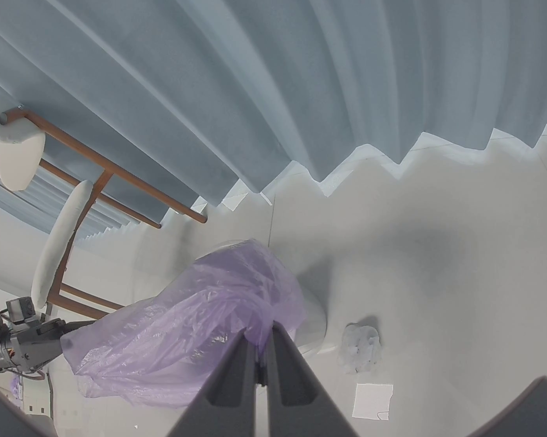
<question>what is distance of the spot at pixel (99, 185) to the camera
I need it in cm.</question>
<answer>45.9 cm.</answer>
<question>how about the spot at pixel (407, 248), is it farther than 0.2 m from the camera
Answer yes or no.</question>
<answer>yes</answer>
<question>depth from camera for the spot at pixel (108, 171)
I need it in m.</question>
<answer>0.458 m.</answer>
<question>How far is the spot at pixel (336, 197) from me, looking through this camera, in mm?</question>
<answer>The spot at pixel (336, 197) sits about 527 mm away.</answer>
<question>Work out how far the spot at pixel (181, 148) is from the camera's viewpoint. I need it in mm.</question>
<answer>Close to 529 mm.</answer>
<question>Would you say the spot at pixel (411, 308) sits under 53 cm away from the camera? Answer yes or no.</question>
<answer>yes</answer>
